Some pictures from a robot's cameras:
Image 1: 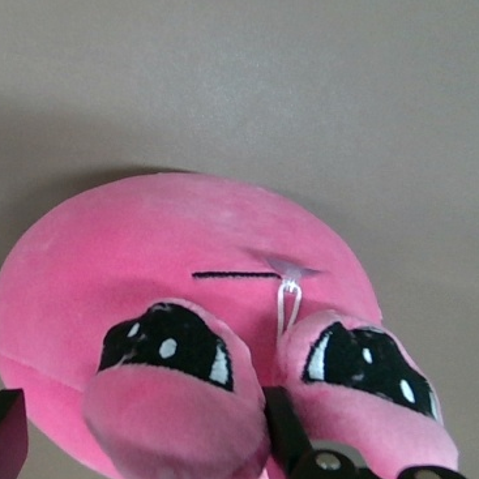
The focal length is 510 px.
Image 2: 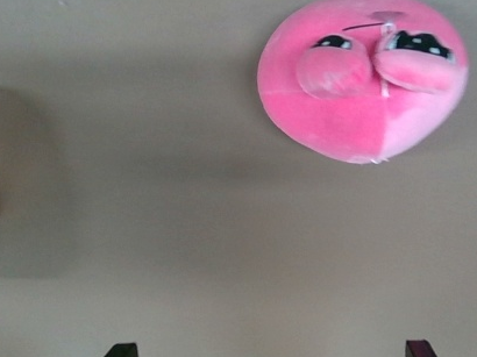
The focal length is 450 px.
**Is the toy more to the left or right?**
right

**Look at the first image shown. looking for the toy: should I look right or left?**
left

